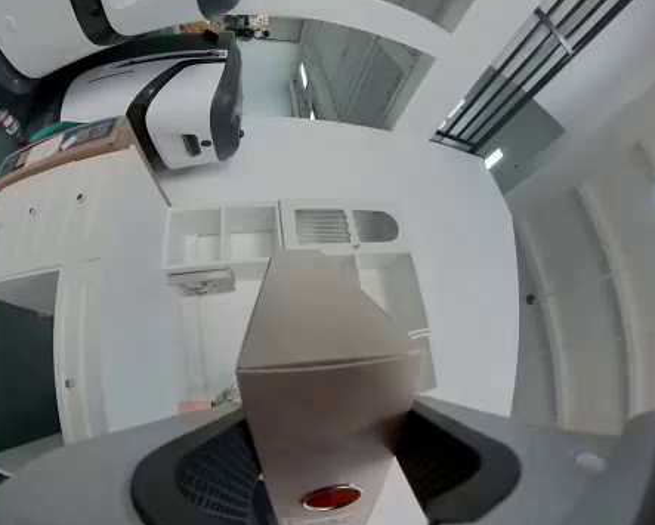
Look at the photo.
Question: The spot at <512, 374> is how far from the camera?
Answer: Looks like 1.34 m.

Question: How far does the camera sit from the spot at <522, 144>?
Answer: Depth: 2.93 m.

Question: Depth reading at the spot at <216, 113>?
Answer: I'd estimate 0.88 m.

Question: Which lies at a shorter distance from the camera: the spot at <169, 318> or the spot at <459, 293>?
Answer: Going with the spot at <169, 318>.

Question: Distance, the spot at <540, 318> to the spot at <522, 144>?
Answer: 3.20 m or so.

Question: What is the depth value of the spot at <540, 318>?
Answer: 3.12 m.

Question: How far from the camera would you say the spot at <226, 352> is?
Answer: Somewhere near 0.96 m.

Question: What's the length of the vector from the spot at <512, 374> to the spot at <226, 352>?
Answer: Roughly 2.08 m in a straight line.

